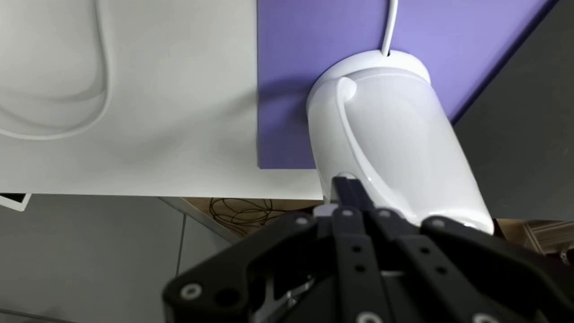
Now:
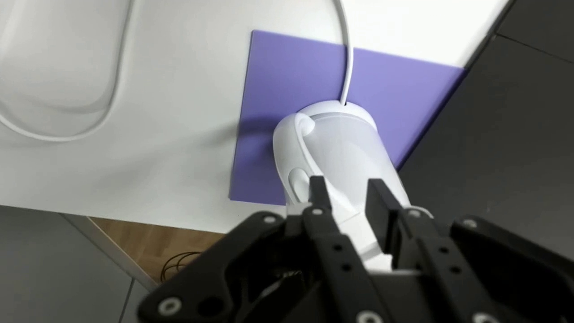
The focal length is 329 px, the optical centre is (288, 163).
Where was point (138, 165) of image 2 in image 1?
[155, 145]
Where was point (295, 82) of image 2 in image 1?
[322, 34]
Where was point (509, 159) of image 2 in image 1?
out of view
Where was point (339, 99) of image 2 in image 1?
[380, 48]
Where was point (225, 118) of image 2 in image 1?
[241, 86]
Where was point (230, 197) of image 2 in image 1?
[260, 166]
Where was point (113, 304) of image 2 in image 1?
[170, 239]
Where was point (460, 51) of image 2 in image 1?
out of view
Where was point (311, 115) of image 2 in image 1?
[348, 74]
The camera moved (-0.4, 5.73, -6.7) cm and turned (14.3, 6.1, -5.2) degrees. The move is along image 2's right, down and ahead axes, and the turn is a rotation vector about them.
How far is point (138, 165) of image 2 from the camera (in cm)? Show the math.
In image 1: (155, 145)
Lens distortion: small
Corrected for the turn = (155, 145) rotated by (-14.3, -6.1, 5.2) degrees = (109, 215)
Shift in y = 215 - 165 = 50 px
Pixels from centre = 215 - 163 = 52 px
Depth = (focal length · move down - pixels from centre · move ahead) / shift = (329 · 5.73 - 52 · (-6.7)) / 50 = (1885.17 - (-348.4)) / 50 = 2233.57 / 50 = 44.7 cm
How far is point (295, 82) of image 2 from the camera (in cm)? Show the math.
In image 1: (322, 34)
Lens distortion: small
Corrected for the turn = (322, 34) rotated by (-14.3, -6.1, 5.2) degrees = (293, 124)
Shift in y = 124 - 82 = 42 px
Pixels from centre = 124 - 163 = -39 px
Depth = (focal length · move down - pixels from centre · move ahead) / shift = (329 · 5.73 - (-39) · (-6.7)) / 42 = (1885.17 - 261.3) / 42 = 1623.87 / 42 = 38.7 cm
